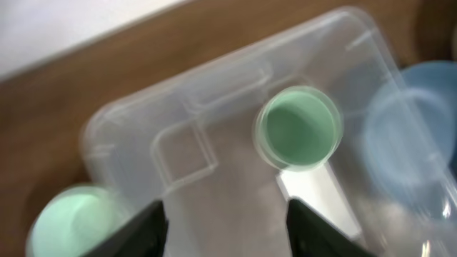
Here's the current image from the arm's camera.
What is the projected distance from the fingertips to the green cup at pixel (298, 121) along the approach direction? Approx. 17.2 centimeters.
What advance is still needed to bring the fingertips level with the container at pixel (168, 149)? It's 21.2 centimeters.
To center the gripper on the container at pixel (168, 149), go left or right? Left for the container at pixel (168, 149).
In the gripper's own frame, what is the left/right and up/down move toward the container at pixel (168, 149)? The in-plane displacement from the gripper axis to the container at pixel (168, 149) amounts to 8.5 centimeters to the left and 9.9 centimeters down.
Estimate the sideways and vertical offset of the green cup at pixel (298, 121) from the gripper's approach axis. Move the gripper 8.0 centimeters to the right and 3.7 centimeters down.
